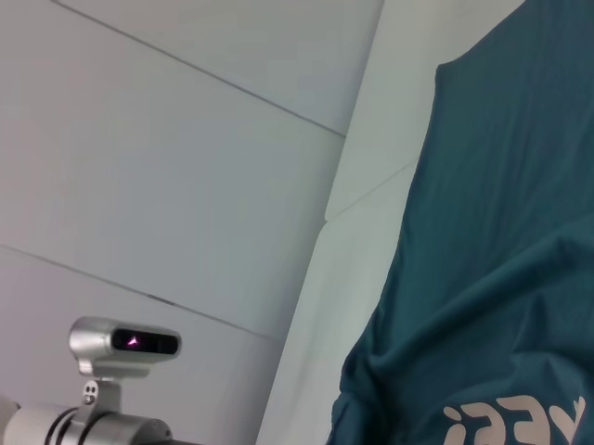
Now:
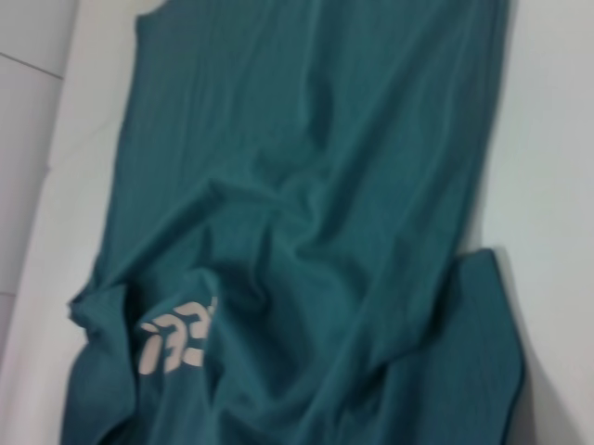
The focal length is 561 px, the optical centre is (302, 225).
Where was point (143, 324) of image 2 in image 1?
[445, 408]
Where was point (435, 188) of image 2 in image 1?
out of view
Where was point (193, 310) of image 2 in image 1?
[524, 405]
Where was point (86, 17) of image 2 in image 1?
[374, 77]
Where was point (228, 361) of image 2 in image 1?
out of view
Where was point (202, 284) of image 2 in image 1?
[549, 373]
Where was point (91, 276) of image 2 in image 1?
[369, 336]
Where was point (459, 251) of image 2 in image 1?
out of view
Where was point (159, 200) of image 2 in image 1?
[462, 260]
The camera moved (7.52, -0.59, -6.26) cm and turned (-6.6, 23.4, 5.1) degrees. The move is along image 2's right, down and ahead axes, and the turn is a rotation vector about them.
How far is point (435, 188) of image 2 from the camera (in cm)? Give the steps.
Match in image 1: out of view, so can't triangulate
Estimated depth ≈ 28.8 cm
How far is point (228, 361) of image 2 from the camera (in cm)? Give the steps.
Match in image 1: out of view, so can't triangulate
Estimated depth ≈ 35.2 cm
